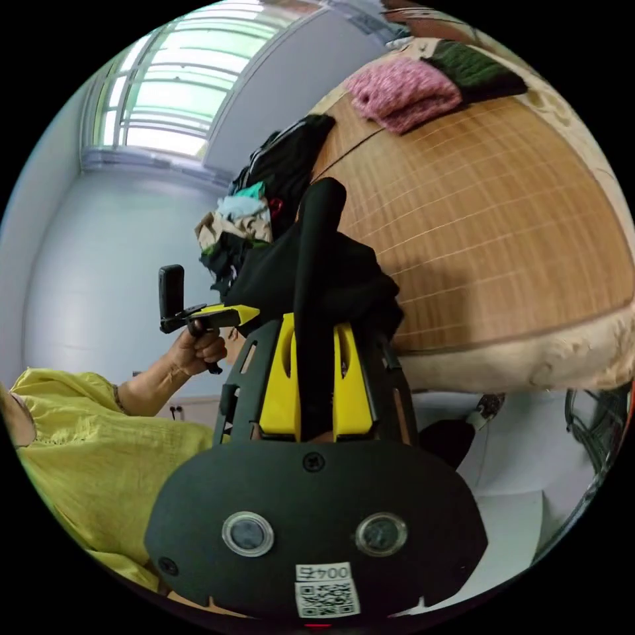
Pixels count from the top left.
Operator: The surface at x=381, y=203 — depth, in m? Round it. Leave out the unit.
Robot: 0.38
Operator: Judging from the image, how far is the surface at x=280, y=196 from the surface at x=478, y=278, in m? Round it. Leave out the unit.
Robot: 0.72
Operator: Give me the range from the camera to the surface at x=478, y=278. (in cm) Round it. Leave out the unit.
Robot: 23
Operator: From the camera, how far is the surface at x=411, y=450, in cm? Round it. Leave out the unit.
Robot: 5
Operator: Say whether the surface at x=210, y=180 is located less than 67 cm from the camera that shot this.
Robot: No
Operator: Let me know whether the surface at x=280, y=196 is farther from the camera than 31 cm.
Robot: Yes
